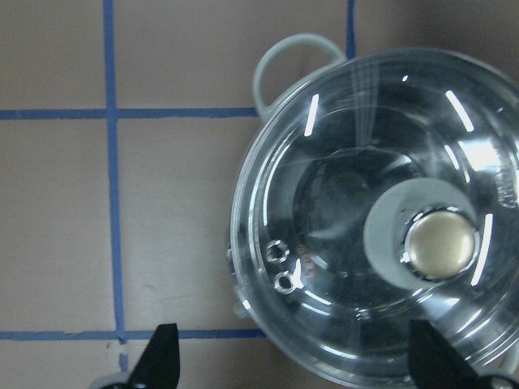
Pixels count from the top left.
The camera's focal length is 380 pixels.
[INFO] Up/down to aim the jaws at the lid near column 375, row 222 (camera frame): Up.
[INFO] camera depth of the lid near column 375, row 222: 0.225 m.
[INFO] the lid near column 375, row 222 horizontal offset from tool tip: 0.056 m to the right.
